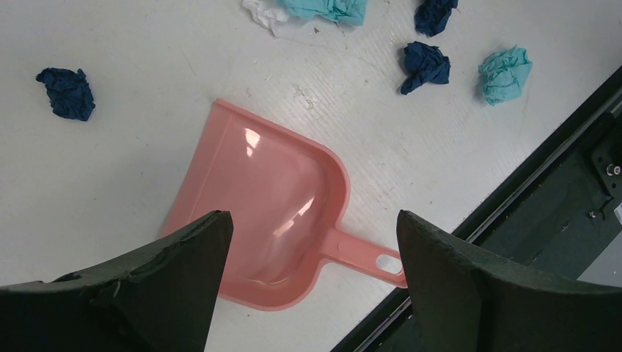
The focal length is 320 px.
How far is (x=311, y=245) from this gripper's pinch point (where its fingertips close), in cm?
13.2

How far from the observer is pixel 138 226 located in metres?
0.25

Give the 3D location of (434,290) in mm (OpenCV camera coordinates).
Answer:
(38, 36, 101)

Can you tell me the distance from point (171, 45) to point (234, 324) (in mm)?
233

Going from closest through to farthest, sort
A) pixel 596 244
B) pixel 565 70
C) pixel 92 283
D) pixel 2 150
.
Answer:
pixel 92 283
pixel 2 150
pixel 565 70
pixel 596 244

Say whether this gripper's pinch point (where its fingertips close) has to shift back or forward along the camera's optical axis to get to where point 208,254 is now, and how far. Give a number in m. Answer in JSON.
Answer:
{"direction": "back", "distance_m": 0.026}

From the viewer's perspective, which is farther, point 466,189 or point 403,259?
point 466,189

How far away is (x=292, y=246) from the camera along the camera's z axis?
280 millimetres

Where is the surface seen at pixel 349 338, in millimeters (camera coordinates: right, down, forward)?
(33, 154, 306)

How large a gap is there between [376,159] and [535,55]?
0.21 meters

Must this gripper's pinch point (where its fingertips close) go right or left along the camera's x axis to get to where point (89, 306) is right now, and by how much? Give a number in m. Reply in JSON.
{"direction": "left", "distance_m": 0.041}

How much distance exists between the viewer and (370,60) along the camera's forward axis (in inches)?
11.09

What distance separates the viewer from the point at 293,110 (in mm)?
269

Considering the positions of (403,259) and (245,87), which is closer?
(403,259)

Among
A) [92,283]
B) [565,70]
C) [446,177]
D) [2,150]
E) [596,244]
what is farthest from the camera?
[596,244]

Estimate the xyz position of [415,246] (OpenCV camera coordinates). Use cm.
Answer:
(3.8, 2.5, 12.0)

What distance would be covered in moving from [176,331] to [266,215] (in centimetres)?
17.8

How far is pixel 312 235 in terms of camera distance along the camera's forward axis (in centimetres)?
28.0

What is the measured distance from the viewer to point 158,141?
245mm

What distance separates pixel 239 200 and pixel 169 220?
0.06 meters

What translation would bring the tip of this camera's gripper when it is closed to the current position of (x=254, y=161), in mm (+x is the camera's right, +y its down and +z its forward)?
(-49, -33, 116)

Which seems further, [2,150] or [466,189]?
[466,189]

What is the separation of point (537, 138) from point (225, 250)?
0.35 metres

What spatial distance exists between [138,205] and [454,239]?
0.759 ft

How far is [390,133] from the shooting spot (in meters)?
0.29

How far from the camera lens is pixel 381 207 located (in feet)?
0.98

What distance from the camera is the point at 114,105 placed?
0.771 ft
